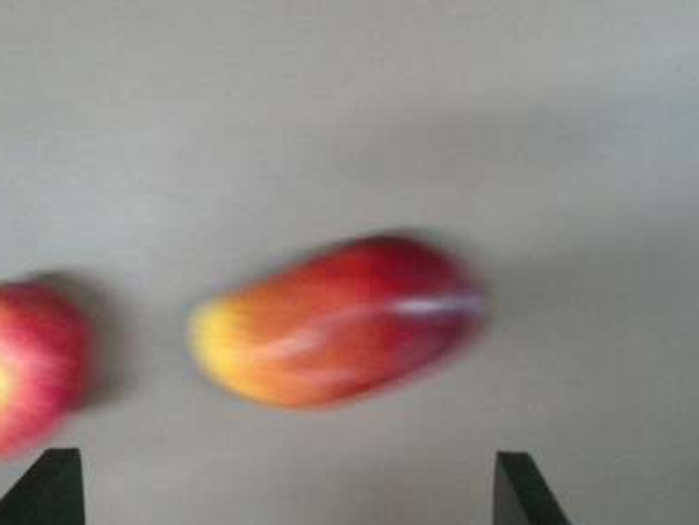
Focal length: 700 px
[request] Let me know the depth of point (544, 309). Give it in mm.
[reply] About 339 mm.
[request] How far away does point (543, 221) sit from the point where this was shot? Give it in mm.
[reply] About 334 mm.
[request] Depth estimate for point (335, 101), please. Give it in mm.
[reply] About 325 mm.
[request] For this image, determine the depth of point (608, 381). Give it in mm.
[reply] About 344 mm.
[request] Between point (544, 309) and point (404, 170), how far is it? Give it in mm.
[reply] About 95 mm.
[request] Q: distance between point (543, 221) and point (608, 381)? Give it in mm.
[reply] About 85 mm.
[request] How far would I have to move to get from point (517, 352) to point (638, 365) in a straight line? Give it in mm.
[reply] About 59 mm.
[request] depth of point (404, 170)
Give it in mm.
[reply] About 330 mm.
